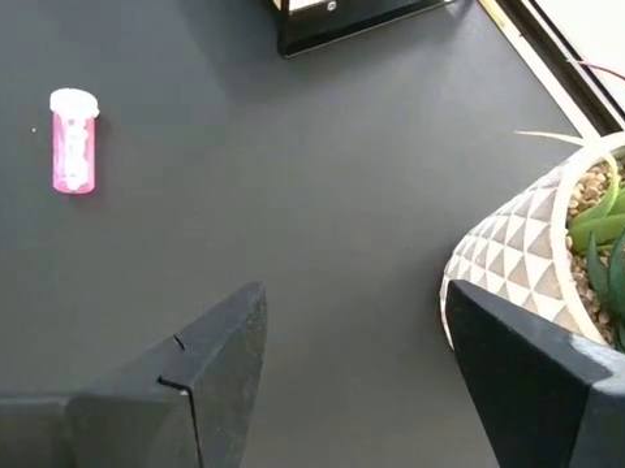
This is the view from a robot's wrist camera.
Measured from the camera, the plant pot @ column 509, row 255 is 20 cm away.
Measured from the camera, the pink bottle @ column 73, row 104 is 27 cm away.
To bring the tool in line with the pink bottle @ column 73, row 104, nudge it left.
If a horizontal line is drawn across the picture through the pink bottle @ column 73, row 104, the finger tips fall below it.
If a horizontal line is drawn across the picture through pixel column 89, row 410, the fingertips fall above it.
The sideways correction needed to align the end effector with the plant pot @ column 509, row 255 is 8 cm right.
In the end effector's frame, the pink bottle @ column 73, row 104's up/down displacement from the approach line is 4 cm up.
